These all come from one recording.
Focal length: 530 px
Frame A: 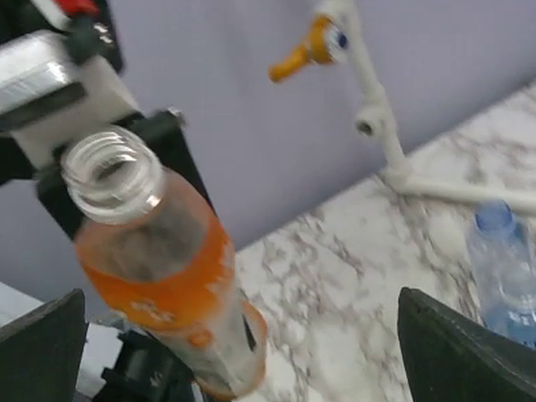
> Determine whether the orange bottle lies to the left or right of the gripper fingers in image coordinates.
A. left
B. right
A. left
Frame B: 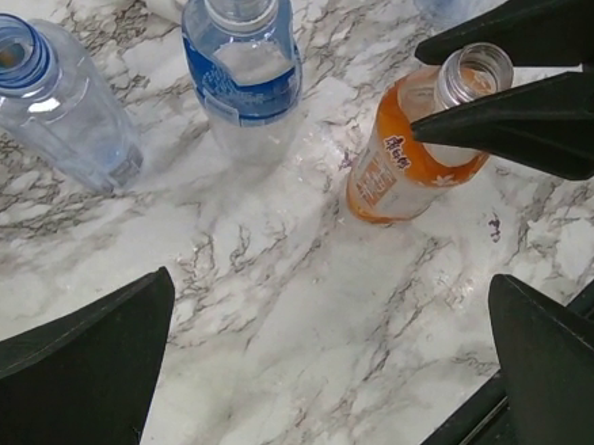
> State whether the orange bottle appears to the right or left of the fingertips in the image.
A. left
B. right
B. right
